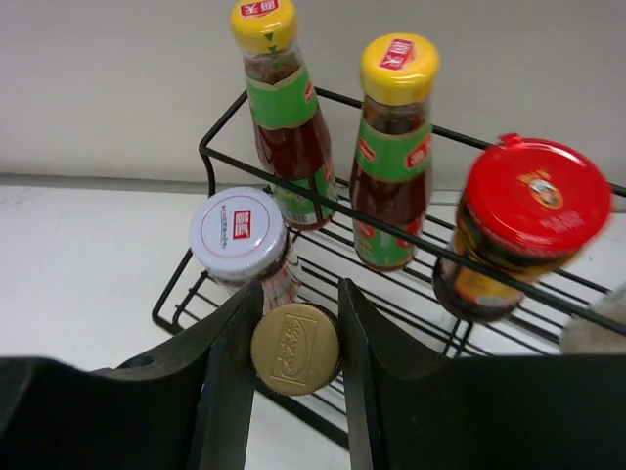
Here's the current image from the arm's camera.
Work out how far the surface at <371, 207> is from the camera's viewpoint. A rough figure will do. Roughly 9 inches.
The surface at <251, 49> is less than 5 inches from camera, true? No.
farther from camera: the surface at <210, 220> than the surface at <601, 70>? No.
